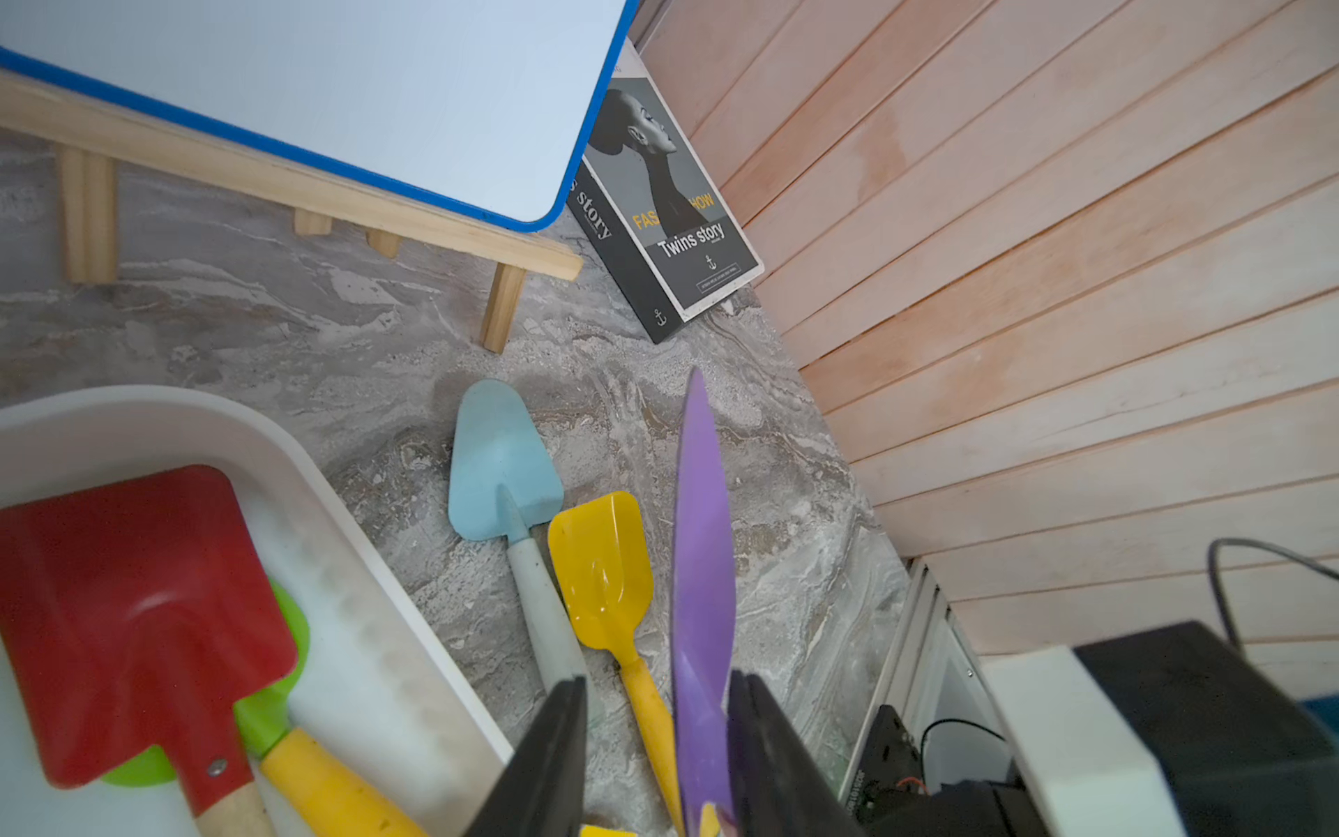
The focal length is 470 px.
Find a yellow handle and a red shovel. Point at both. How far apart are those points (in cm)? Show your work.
Yellow handle: at (341, 806), depth ≈ 18.7 cm
Red shovel: at (146, 635), depth ≈ 17.5 cm
Gap across the image ≈ 9.5 cm
Depth gap = 18.7 − 17.5 = 1.2 cm
Straight-line distance = √(gap across the image² + depth gap²) = √(9.5² + 1.2²) = 9.6 cm
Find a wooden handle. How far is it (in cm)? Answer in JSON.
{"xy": [230, 809], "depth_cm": 16.8}
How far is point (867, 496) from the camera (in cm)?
63.7
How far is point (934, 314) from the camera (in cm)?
51.6
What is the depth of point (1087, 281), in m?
0.438
